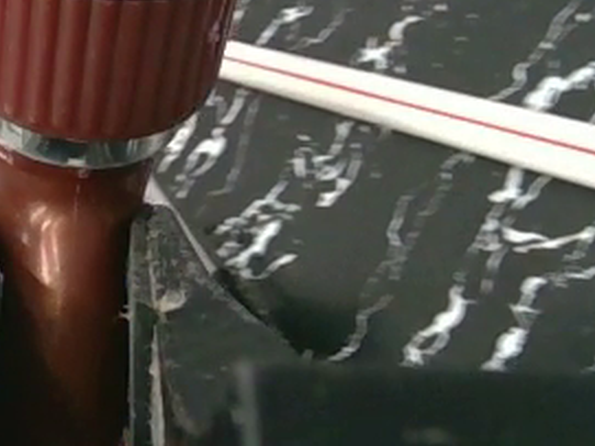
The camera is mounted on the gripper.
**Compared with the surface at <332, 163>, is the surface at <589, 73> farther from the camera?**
No

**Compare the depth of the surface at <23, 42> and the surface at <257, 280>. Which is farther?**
The surface at <257, 280>

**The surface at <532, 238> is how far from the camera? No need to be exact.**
44 cm

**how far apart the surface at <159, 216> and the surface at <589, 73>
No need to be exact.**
34 cm

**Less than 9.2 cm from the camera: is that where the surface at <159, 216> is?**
No

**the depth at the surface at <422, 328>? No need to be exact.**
47 cm

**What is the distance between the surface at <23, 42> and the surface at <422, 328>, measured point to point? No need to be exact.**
38 cm

